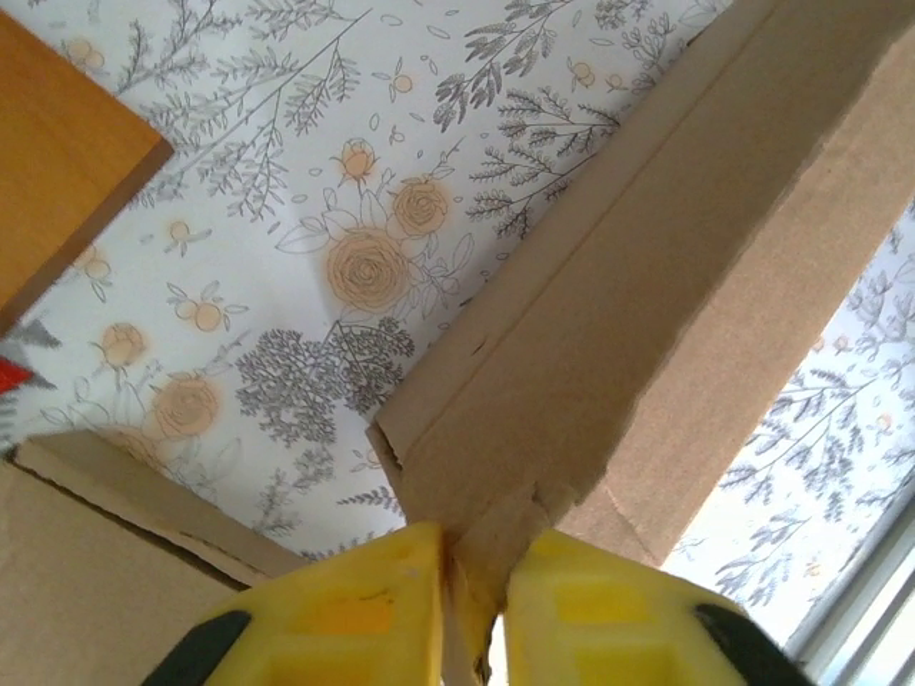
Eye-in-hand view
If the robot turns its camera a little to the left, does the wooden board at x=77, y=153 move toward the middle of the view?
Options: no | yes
yes
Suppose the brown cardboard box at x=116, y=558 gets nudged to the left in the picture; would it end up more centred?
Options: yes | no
no
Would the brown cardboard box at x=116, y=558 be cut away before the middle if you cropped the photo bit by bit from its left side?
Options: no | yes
yes
